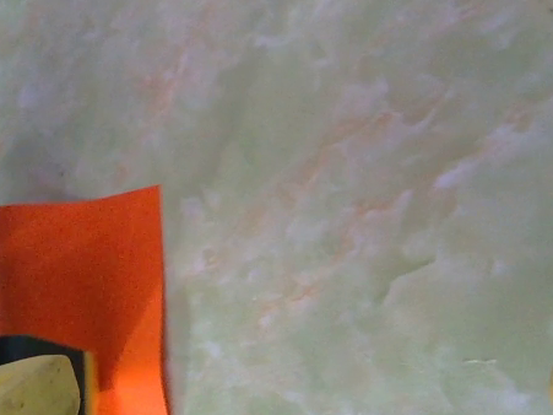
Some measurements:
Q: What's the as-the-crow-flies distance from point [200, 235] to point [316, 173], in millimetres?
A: 68 millimetres.
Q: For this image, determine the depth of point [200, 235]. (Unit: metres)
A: 0.235 metres.
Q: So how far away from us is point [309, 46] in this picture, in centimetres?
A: 21.0 centimetres.
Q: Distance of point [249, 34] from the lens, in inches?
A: 9.0 inches.
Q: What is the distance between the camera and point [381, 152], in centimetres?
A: 19.0 centimetres.
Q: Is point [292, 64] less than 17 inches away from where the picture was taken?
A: Yes.
